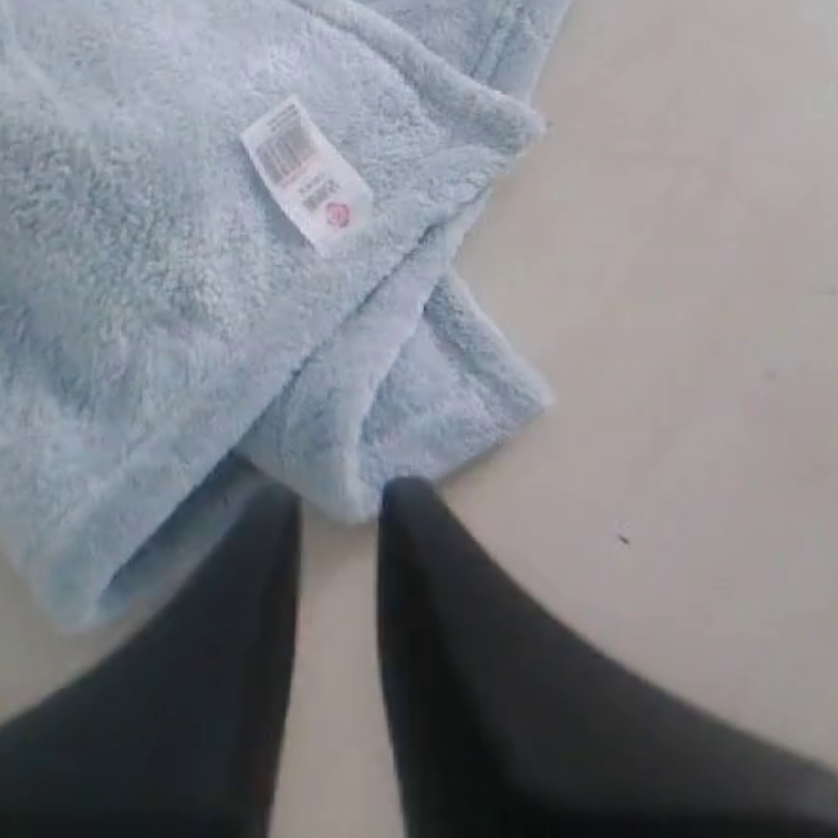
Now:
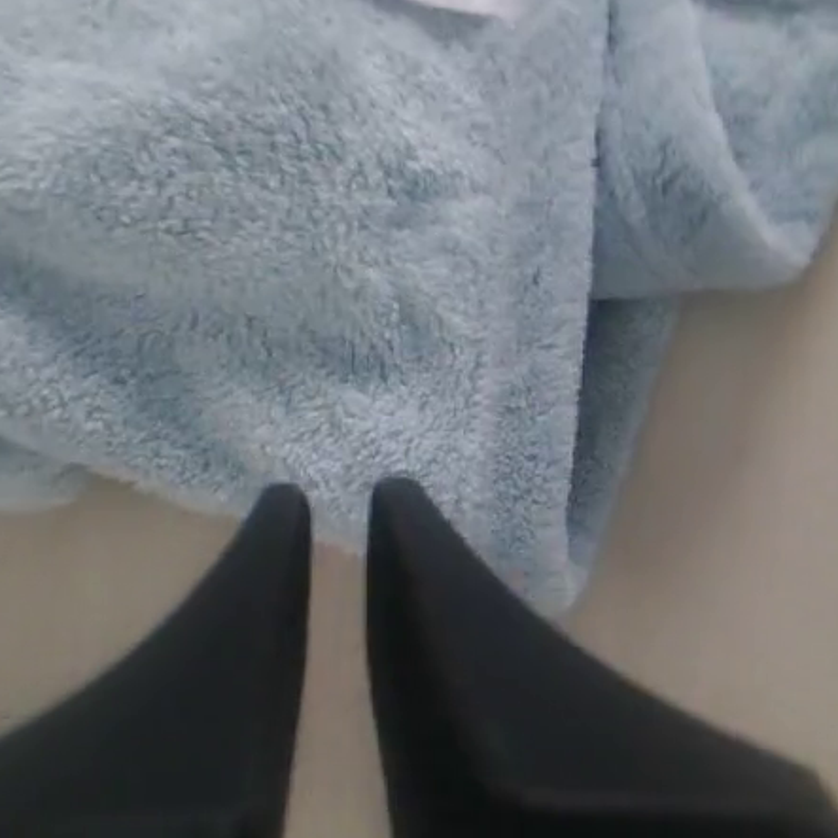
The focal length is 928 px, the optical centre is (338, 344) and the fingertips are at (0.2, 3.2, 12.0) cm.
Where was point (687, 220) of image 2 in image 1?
[313, 443]
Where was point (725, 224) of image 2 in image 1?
[329, 460]
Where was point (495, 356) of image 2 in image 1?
[151, 444]
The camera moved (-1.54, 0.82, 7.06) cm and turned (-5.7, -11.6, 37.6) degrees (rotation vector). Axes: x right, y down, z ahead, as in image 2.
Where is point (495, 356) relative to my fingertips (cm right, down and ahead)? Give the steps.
Same point in image 1: (151, 444)
Lens distortion: small
Corrected for the turn = (151, 444) rotated by (5.7, 11.6, -37.6) degrees = (398, 389)
Shift in x = 398 - 495 = -97 px
Pixels from centre = 398 - 338 = 60 px
Depth = (focal length * move right - pixels from centre * move ahead) / shift = (928 * (-1.54) - 60 * 7.06) / (-97) = (-1429.12 - 423.6) / (-97) = -1852.72 / (-97) = 19.1 cm
Right of the camera = (x - centre x) * depth / focal length = (495 - 338) * 19.1 / 928 = 3.2 cm
Down from the camera = (y - centre y) * depth / focal length = (356 - 344) * 19.1 / 928 = 0.2 cm
From the fingertips = (right, down, depth) - fingertips = (3.2, 0.2, 19.1) - (0.2, 3.2, 12.0) = (3.0, -3.0, 7.1) cm
Is that point where the fingertips would close? no
